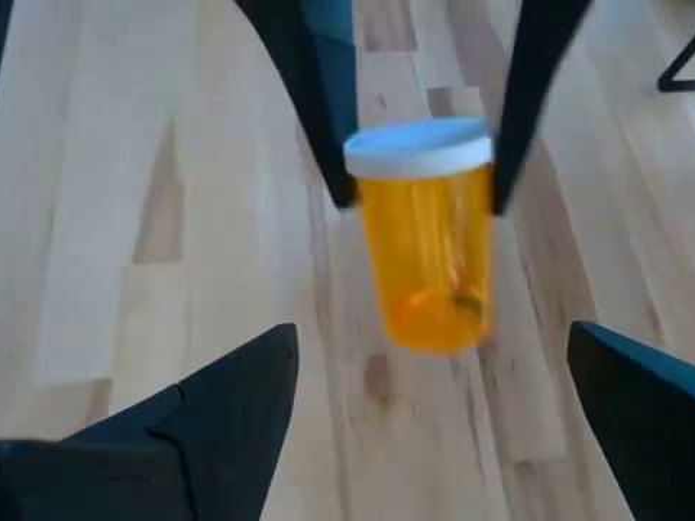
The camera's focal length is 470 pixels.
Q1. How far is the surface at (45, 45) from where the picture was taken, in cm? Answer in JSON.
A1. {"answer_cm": 37.7}

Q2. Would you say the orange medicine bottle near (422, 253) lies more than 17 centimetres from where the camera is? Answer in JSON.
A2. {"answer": false}

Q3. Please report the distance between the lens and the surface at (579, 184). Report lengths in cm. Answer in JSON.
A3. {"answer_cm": 33.9}

